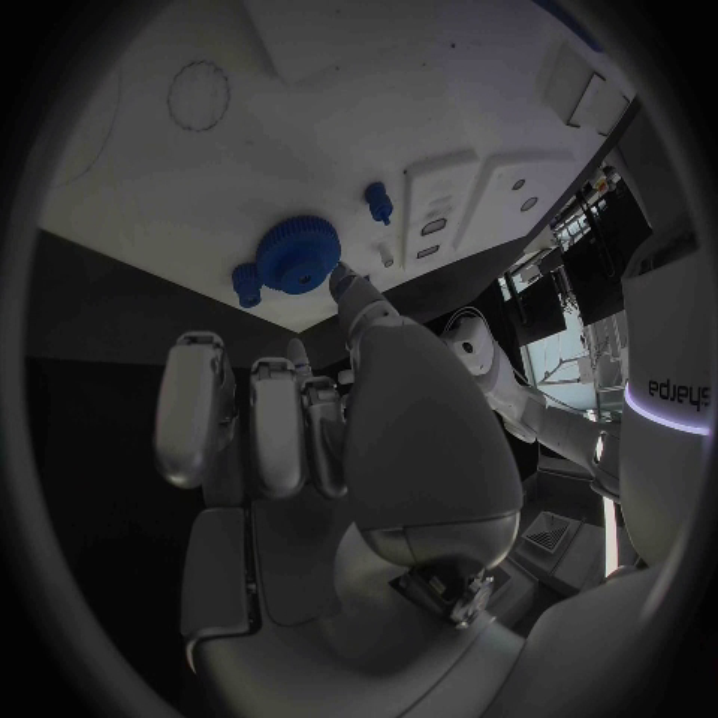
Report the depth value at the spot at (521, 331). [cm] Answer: 118.4 cm
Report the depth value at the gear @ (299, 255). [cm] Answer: 11.9 cm
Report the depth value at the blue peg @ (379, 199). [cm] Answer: 10.7 cm
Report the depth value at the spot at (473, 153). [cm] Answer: 9.1 cm
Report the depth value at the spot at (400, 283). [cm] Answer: 26.6 cm
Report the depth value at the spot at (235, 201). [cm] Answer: 8.0 cm
